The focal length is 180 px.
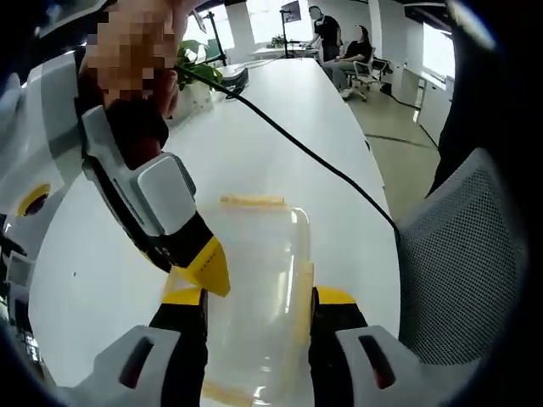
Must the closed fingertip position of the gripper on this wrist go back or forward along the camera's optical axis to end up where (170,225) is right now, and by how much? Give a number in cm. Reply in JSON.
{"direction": "back", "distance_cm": 5.2}

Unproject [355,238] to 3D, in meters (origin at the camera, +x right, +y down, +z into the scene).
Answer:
(0.112, 0.042, 0.205)

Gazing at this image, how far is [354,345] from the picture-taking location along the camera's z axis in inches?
1.81

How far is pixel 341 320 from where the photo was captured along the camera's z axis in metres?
0.066

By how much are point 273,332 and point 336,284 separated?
8.7cm

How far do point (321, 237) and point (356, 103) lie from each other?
279.6 cm

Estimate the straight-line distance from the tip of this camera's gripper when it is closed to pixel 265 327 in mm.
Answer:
87

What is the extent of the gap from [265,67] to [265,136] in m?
0.947

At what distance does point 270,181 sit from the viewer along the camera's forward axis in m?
0.282

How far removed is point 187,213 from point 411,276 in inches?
10.20

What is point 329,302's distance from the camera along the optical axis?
82 millimetres

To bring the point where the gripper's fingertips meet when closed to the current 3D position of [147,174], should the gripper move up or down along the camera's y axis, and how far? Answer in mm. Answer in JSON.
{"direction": "up", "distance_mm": 63}

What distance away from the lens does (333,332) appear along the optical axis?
5.7cm

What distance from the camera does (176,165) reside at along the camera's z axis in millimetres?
72

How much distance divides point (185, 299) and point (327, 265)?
160mm

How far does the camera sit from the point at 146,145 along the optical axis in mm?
70

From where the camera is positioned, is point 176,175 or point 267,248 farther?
point 267,248

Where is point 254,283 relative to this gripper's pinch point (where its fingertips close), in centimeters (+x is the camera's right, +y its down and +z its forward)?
(-1.1, 3.9, 6.9)

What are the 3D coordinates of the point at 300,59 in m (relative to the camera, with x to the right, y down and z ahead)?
(0.275, -1.167, 1.068)

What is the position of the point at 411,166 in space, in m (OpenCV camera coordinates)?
(1.409, -0.380, 1.300)

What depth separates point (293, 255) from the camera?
207mm

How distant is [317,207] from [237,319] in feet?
0.576

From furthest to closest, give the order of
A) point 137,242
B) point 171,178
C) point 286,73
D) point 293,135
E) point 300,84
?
1. point 286,73
2. point 300,84
3. point 293,135
4. point 137,242
5. point 171,178

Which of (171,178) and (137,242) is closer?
(171,178)

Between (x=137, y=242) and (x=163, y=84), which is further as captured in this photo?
(x=137, y=242)

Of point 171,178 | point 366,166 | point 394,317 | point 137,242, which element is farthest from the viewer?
point 366,166

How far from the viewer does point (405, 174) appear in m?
1.263
